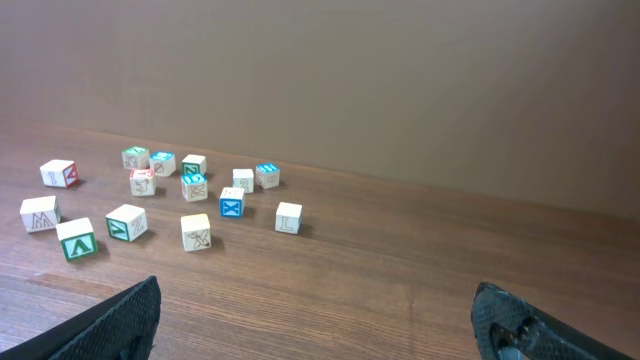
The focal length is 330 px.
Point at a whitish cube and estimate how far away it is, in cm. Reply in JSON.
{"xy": [127, 225], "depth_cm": 37.0}
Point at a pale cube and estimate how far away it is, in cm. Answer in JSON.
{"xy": [196, 228], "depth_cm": 37.1}
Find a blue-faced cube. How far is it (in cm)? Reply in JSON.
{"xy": [232, 196], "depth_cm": 44.4}
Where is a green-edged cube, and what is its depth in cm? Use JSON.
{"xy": [76, 236], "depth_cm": 33.6}
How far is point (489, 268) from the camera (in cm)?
41.4
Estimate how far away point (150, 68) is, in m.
0.61
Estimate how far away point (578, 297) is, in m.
0.38
